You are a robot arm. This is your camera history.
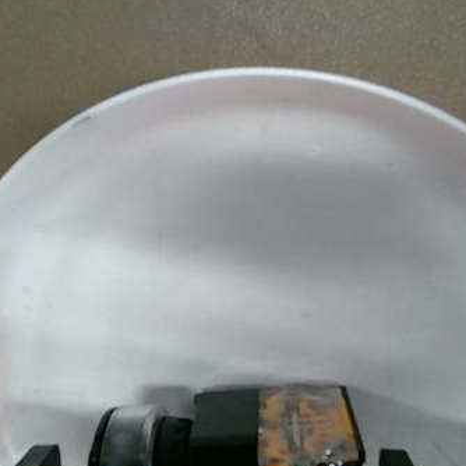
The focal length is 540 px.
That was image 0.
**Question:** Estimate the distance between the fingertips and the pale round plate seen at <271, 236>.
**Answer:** ~0.072 m

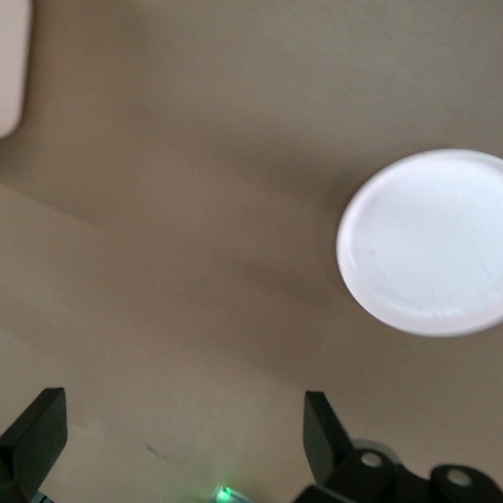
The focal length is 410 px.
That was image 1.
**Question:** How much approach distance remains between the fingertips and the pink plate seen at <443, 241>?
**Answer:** ~0.236 m

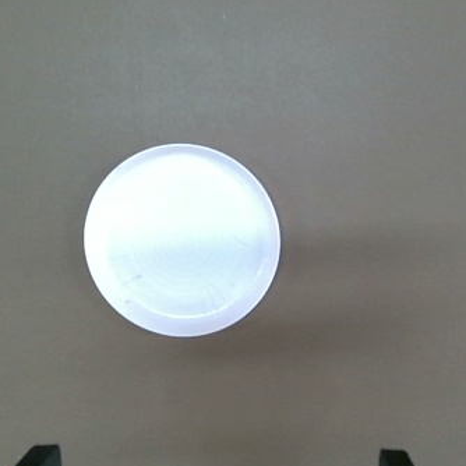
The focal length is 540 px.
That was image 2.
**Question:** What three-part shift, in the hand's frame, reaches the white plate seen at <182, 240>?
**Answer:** 0.062 m to the left, 0.042 m up, 0.373 m forward

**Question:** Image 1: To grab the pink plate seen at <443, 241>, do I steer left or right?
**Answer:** Right

